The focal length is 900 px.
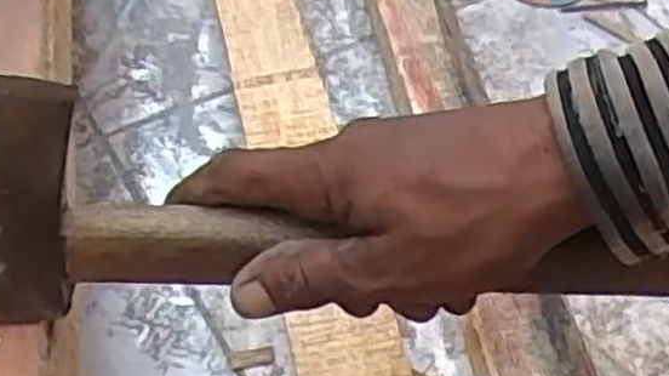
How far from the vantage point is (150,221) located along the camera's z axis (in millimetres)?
329

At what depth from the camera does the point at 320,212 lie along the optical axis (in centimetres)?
31.6

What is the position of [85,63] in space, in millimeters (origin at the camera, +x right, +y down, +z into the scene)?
(-166, -83, 618)

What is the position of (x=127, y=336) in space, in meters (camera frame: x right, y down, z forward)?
(-0.110, 0.079, 0.482)

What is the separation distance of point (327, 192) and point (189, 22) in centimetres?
37.4

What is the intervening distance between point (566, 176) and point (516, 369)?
176mm

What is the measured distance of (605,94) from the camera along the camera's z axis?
0.28 m

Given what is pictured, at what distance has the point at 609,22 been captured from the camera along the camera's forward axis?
67.2 cm

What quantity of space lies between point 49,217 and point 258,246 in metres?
0.07

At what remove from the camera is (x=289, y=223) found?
32.8 centimetres

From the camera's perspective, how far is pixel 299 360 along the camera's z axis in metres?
0.43

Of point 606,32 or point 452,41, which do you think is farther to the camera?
point 606,32

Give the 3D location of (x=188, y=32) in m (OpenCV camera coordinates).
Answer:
(-0.102, -0.109, 0.645)

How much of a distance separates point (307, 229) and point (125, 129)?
290mm

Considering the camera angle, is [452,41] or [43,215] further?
[452,41]

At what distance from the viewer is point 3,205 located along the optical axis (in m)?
0.31

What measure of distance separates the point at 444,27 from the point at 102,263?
333 millimetres

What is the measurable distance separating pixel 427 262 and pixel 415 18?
346 millimetres

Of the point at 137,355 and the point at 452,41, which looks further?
the point at 452,41

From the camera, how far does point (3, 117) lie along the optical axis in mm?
289

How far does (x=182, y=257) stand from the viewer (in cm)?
33.3

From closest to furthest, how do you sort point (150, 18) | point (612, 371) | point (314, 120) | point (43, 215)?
point (43, 215) < point (612, 371) < point (314, 120) < point (150, 18)

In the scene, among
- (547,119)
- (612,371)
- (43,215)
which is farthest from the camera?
(612,371)
